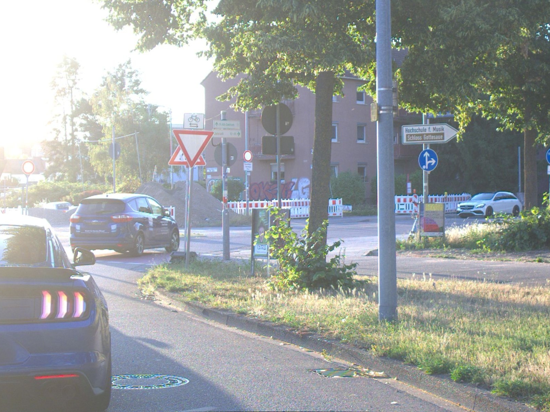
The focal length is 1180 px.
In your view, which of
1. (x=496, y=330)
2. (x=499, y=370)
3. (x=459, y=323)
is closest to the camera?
(x=499, y=370)

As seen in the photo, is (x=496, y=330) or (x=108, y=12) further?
(x=108, y=12)

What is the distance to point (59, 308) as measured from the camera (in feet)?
23.3

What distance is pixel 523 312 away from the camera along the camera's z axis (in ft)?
45.0

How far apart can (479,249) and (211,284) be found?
38.2 ft

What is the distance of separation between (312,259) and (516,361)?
8.24m

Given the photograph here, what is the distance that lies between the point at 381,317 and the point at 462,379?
429cm

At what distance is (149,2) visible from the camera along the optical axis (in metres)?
16.2

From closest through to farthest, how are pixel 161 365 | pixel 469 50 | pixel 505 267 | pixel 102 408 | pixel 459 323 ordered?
pixel 102 408, pixel 161 365, pixel 459 323, pixel 469 50, pixel 505 267

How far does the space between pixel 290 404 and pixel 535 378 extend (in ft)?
6.02

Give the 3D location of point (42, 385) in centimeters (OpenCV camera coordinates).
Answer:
(-138, 106, 699)

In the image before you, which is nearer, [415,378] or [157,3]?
[415,378]

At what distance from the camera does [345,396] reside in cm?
896

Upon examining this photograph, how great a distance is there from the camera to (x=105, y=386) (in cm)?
714

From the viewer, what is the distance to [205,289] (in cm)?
1783

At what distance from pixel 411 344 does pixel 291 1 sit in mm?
5286

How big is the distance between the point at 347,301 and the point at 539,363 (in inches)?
227

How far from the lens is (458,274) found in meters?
20.9

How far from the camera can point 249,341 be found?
1242 centimetres

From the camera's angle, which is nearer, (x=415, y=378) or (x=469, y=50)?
(x=415, y=378)

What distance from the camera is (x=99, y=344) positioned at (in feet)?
23.6

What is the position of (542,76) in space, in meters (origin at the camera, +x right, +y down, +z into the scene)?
(6.16, -2.97, 27.12)

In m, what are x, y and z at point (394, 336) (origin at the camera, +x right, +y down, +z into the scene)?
(1.14, 1.25, 11.29)
